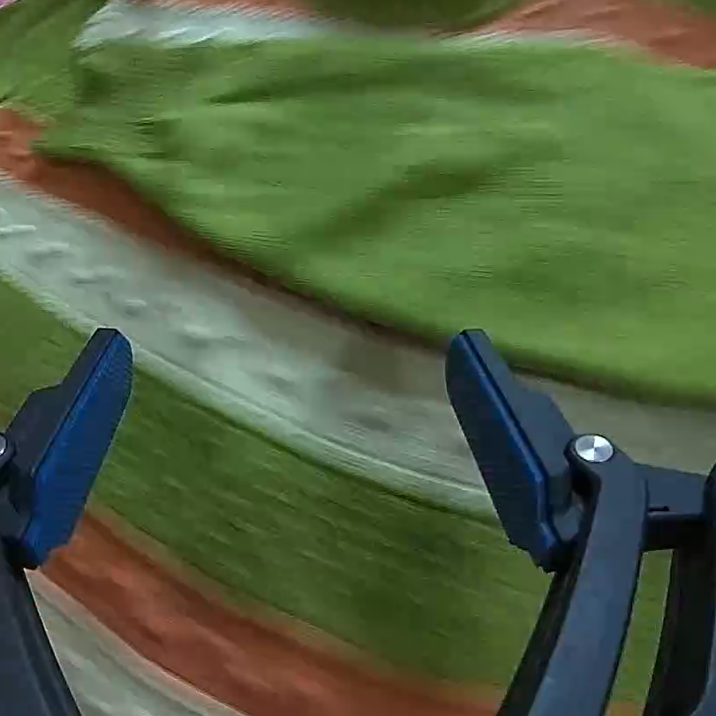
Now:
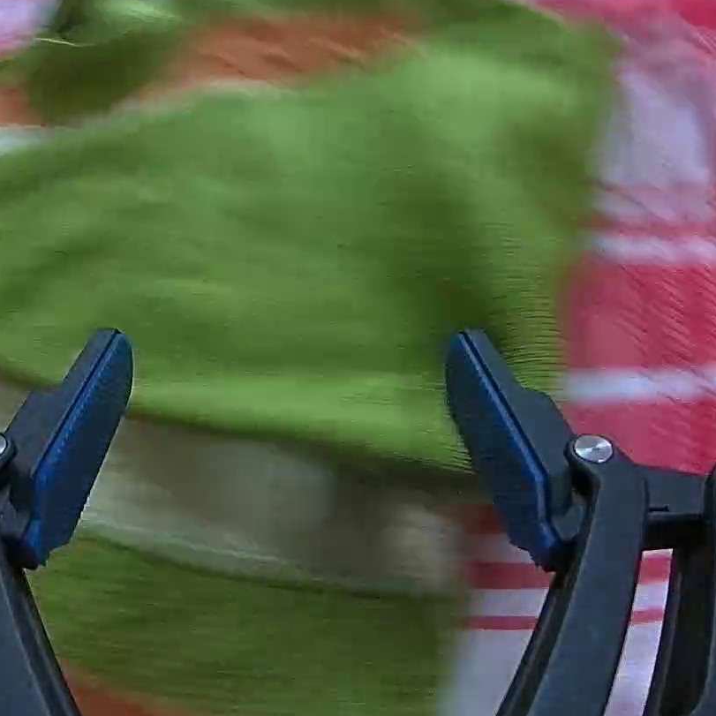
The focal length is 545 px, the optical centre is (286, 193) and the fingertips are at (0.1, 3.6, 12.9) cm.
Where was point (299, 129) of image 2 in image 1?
[682, 103]
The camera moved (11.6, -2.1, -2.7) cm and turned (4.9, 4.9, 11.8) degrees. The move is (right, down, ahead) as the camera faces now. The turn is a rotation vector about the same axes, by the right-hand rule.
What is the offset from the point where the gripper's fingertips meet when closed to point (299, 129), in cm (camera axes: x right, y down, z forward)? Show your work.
In image 1: (682, 103)
Lens distortion: too large to triangulate
Estimated depth ≈ 19.0 cm
Right of the camera = (x - centre x) * depth / focal length = (299 - 286) * 19.0 / 545 = 0.5 cm
Down from the camera = (y - centre y) * depth / focal length = (129 - 193) * 19.0 / 545 = -2.2 cm
From the fingertips = (right, down, depth) - fingertips = (0.5, -2.2, 19.0) - (0.1, 3.6, 12.9) = (0.4, -5.8, 6.1) cm
Is that point where the fingertips would close? no
